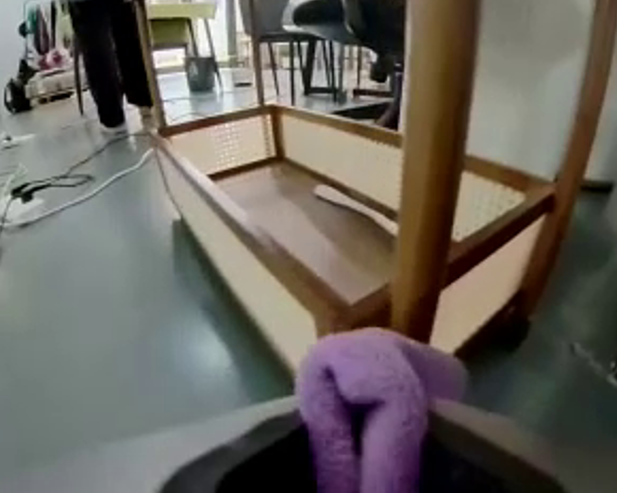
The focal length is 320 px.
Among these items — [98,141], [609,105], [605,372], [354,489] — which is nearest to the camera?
[354,489]

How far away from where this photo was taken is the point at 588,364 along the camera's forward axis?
32.1cm

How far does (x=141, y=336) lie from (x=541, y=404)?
0.520m

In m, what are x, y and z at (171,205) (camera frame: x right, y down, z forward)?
(-0.333, -0.099, 0.759)

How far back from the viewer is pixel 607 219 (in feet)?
2.128

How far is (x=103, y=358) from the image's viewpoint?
38.9cm

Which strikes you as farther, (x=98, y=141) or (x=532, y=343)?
(x=98, y=141)

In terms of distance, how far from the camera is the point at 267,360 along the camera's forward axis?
38.1 centimetres

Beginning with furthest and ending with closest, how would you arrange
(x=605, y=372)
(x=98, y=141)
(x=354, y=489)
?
(x=98, y=141) > (x=605, y=372) > (x=354, y=489)

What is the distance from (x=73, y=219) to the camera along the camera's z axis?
2.383 ft

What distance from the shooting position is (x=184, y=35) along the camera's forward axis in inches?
92.46

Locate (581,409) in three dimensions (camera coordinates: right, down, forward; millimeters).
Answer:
(316, 198, 273)

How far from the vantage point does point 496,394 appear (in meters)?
0.315

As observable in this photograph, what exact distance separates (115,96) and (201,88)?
4.146ft

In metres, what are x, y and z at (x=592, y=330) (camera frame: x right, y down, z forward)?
(0.426, 0.132, 0.367)

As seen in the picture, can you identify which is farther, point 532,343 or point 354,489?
point 532,343

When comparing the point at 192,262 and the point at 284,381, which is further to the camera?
the point at 192,262

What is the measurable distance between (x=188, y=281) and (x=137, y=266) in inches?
4.83

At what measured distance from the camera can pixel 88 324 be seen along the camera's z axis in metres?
0.443

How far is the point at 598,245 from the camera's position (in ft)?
1.817

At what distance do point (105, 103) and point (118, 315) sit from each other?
5.210 feet

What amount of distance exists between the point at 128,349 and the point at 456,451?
17.61 inches

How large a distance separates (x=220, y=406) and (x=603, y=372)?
48.6cm
